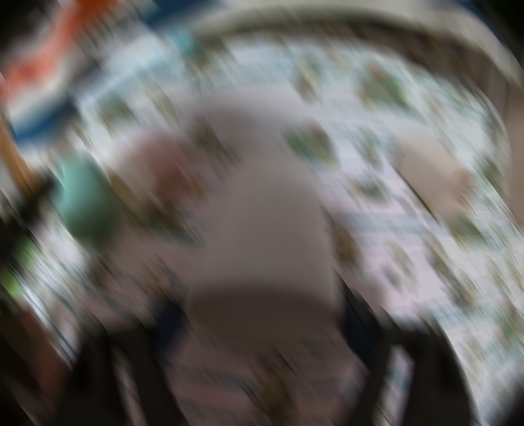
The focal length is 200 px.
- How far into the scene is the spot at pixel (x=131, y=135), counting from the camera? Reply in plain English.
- Its depth is about 26.0 cm.
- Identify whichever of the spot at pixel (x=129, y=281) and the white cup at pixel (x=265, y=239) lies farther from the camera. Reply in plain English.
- the spot at pixel (x=129, y=281)
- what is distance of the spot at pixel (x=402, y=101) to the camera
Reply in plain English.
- 18.6 cm.
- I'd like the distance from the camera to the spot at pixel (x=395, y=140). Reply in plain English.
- Roughly 22.6 cm from the viewpoint.
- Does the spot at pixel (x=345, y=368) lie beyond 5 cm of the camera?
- yep
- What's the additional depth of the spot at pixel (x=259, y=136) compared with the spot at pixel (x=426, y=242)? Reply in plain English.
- I'd say 10.2 cm.
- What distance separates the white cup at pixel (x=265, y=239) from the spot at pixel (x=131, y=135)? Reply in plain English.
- ~31.6 cm
